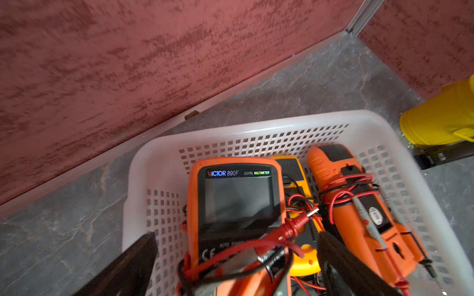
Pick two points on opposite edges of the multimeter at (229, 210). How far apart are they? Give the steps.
Physical size ~ 8.0 cm
Edge pixels: (187, 214), (284, 205)
Size in the image = sqrt((284 - 187)**2 + (214 - 205)**2) = 97 px
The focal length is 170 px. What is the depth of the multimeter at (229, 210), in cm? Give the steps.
Depth = focal length * physical size / size in the image = 170 * 8.0 / 97 = 14.0 cm
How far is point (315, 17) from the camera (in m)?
0.37
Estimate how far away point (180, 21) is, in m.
0.20
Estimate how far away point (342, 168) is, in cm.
23.4
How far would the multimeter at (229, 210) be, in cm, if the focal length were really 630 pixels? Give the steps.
Depth = focal length * physical size / size in the image = 630 * 8.0 / 97 = 52.0 cm
